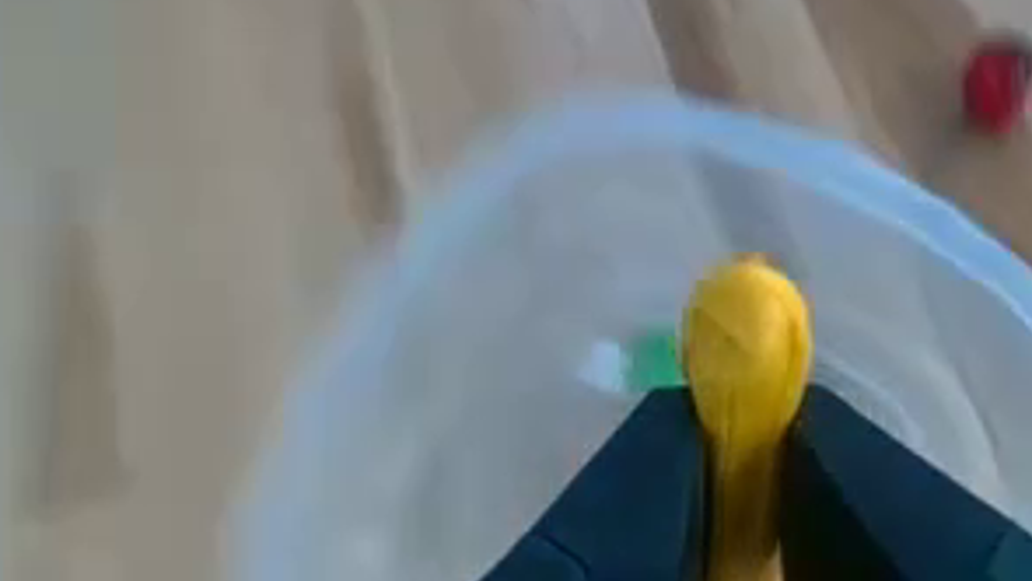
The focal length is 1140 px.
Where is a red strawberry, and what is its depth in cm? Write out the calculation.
Pixel: (1005, 61)
Edge pixels: (987, 127), (1009, 35)
Size in pixels = sqrt((1009 - 987)**2 + (127 - 35)**2) = 95 px
Physical size ~ 2.4 cm
Distance from the camera = focal length * physical size / size in pixels = 1140 * 2.4 / 95 = 28.8 cm
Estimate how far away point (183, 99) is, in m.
0.36
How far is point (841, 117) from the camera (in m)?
0.31
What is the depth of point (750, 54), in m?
0.33
